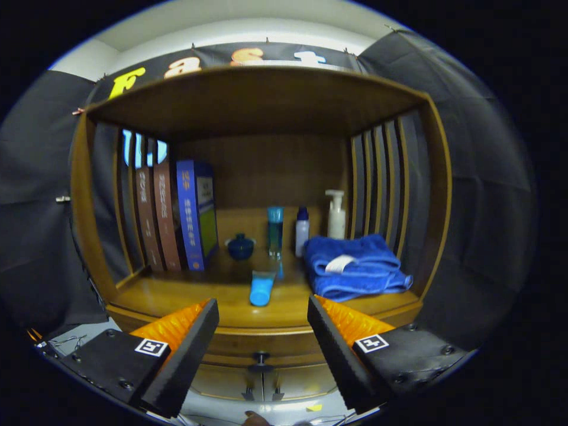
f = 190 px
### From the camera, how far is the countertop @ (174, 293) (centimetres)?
27.7 cm.

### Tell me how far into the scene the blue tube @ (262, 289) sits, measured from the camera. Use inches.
11.8 in.

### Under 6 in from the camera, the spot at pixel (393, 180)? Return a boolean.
False

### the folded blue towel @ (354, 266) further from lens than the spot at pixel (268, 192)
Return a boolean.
False

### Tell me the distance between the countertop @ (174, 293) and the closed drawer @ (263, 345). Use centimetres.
19.2 cm.

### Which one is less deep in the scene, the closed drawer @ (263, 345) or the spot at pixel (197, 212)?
The closed drawer @ (263, 345).

